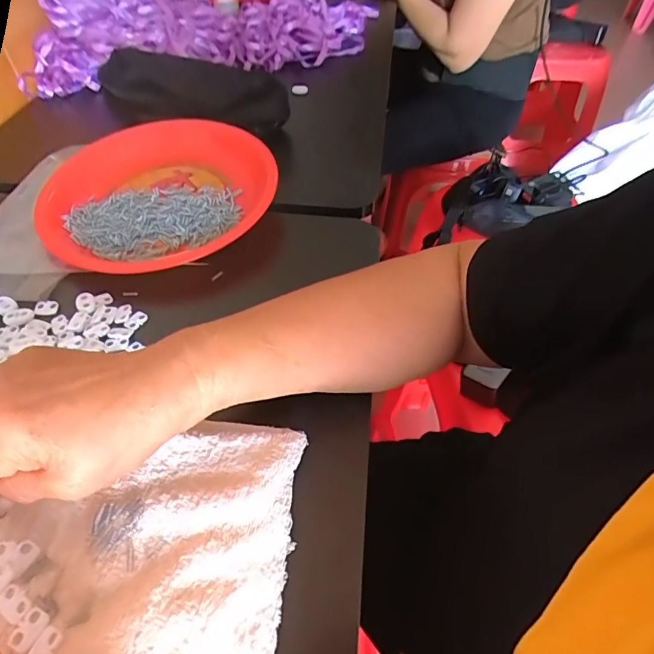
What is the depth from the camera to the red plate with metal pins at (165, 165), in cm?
45.6
